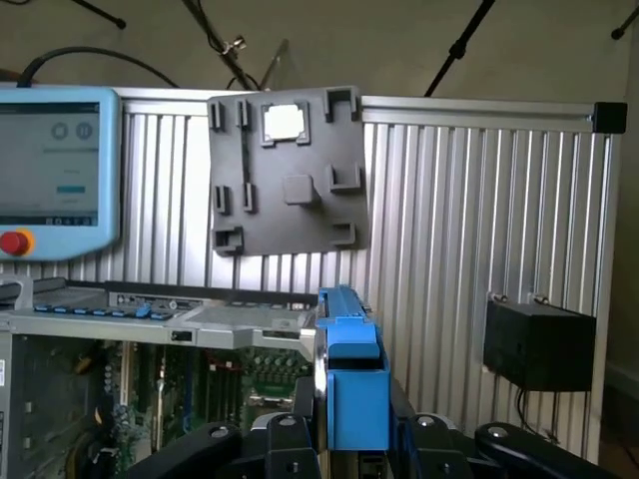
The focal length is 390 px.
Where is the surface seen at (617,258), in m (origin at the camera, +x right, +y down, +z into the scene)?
(0.987, 0.049, 1.284)

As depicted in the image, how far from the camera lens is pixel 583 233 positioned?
0.514 metres

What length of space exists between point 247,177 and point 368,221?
0.173m

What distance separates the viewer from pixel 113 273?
1.791ft

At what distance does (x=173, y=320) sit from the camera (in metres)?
0.395

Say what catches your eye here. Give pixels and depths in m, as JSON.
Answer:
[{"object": "disk", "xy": [348, 374], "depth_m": 0.116}, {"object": "black box", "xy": [540, 345], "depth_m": 0.420}, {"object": "grey holder plate", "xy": [290, 180], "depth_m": 0.391}, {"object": "control screen", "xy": [54, 169], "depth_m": 0.518}, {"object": "small silver chip", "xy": [284, 123], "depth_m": 0.513}]

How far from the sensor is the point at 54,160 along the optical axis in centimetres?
51.7

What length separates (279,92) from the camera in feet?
1.727

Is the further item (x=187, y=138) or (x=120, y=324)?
(x=187, y=138)

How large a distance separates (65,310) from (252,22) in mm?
1309

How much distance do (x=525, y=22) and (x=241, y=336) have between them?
1516 millimetres

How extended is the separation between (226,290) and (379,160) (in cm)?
27.0

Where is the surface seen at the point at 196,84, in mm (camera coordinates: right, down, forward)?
(-437, -570, 1391)

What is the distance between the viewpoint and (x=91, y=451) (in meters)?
0.486

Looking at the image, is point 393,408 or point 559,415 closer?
point 393,408

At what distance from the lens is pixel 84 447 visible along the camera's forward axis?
17.93 inches

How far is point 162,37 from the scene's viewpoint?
140.0 cm

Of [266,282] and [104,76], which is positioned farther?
[104,76]
